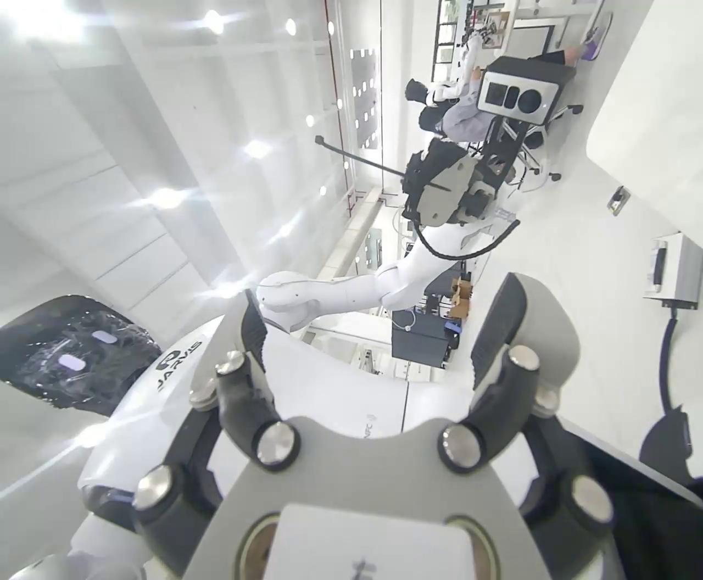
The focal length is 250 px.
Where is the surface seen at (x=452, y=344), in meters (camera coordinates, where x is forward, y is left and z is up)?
(5.154, -1.690, -1.538)

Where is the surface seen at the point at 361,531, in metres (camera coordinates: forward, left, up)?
(0.048, 0.002, -0.051)

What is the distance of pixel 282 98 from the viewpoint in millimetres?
5620

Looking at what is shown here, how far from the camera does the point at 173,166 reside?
431.0 centimetres

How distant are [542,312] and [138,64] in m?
5.783

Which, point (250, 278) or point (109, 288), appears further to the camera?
point (250, 278)

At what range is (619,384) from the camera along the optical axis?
1087 millimetres

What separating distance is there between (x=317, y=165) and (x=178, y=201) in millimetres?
3614

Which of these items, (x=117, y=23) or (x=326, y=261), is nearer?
(x=117, y=23)

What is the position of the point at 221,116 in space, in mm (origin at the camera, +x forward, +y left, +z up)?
(4603, 2855, 2918)

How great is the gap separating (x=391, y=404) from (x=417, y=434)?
313 mm

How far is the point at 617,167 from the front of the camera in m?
0.367

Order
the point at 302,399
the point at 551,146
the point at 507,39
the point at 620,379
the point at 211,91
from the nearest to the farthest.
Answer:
the point at 302,399
the point at 620,379
the point at 507,39
the point at 551,146
the point at 211,91

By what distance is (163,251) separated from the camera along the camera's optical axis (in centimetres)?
445.5

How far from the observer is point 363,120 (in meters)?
7.545

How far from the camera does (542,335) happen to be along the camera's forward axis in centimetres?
7.6

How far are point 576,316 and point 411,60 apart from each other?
7328 millimetres

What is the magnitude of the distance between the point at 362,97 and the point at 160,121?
519.4cm

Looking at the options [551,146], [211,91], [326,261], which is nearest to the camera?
[551,146]

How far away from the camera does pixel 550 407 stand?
0.231ft

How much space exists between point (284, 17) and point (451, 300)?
6983 mm

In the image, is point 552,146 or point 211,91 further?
point 211,91

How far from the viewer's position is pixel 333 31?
6.347 meters
